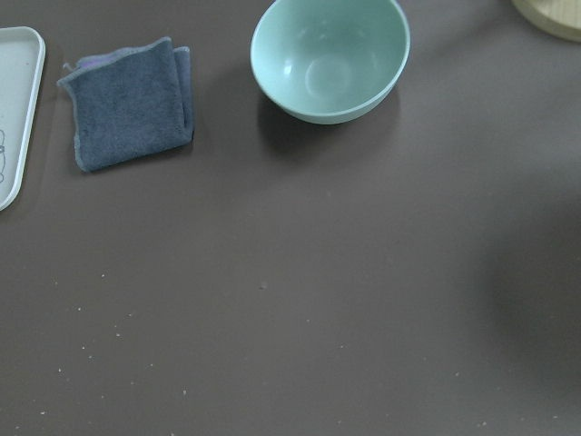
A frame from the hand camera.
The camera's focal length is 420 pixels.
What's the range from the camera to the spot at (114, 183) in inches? 16.8 in
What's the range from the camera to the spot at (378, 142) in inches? 15.2 in
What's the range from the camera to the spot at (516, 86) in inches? 14.7 in
